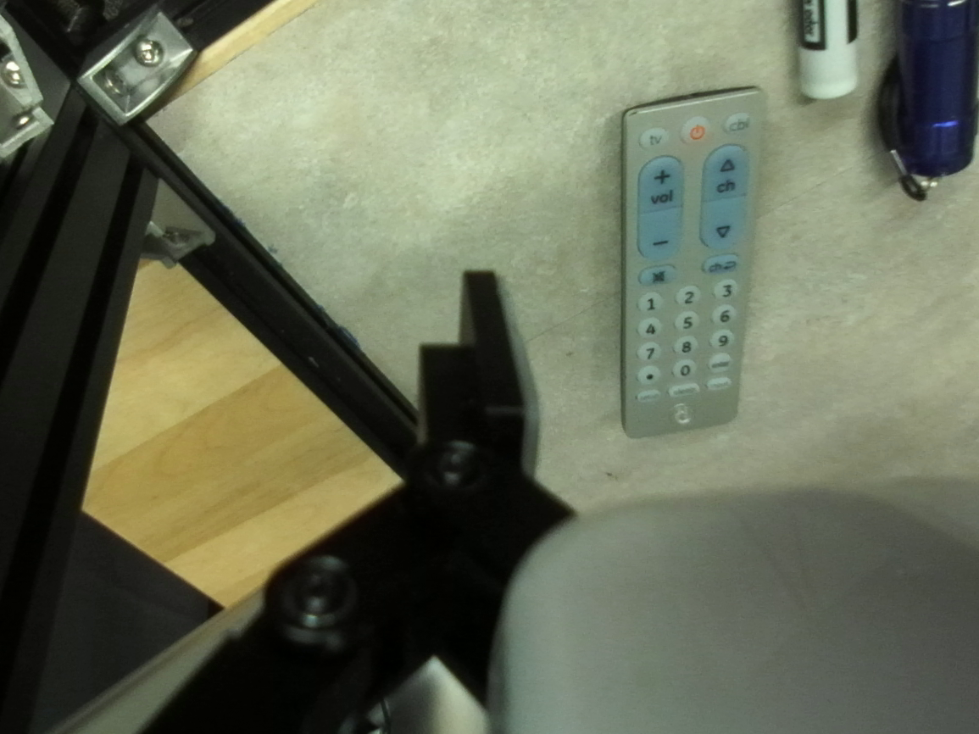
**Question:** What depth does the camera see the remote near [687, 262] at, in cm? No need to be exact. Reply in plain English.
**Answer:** From the lens, the remote near [687, 262] is about 33 cm away.

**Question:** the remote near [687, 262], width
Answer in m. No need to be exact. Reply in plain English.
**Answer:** To grasp the remote near [687, 262], the gripper must open about 0.05 m.

